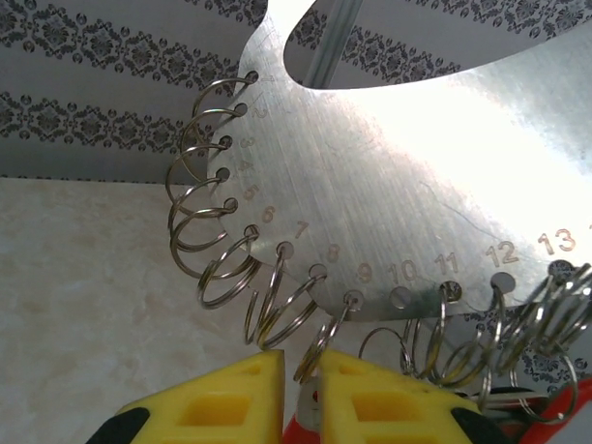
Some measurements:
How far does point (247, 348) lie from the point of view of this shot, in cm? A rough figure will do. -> Maybe 44 cm.
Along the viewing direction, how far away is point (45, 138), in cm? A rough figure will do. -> It's 61 cm away.
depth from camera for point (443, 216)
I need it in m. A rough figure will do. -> Its depth is about 0.08 m.
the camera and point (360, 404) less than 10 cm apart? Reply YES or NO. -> YES
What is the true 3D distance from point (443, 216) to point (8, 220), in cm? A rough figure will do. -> I get 56 cm.
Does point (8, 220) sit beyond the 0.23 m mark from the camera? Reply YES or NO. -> YES
